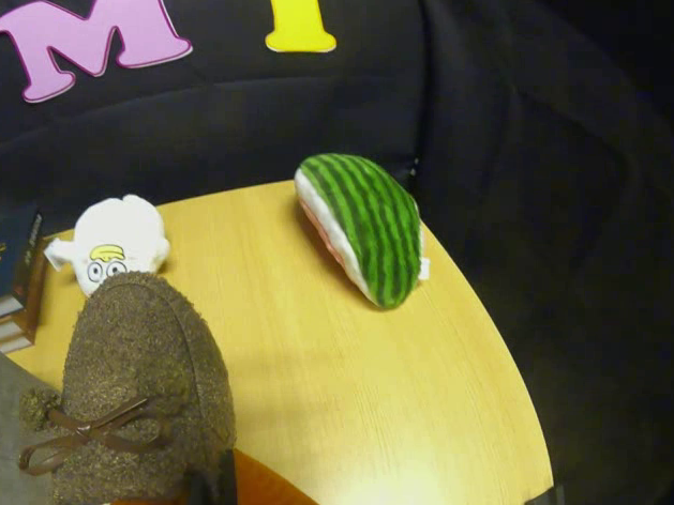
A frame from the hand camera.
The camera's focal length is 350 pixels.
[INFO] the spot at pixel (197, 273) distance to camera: 51.6 cm
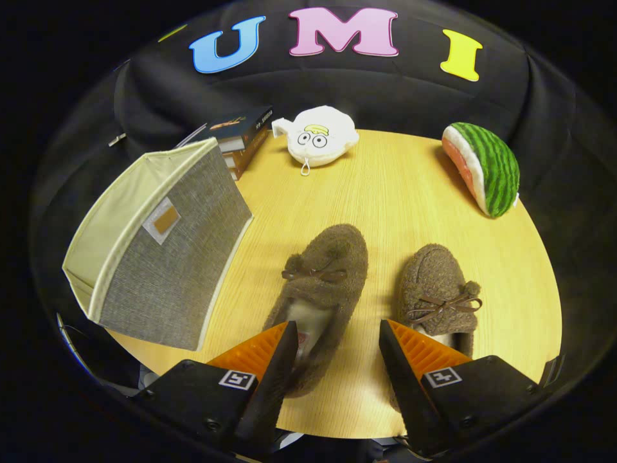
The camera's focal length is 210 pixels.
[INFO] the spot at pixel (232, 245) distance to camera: 32.0 cm
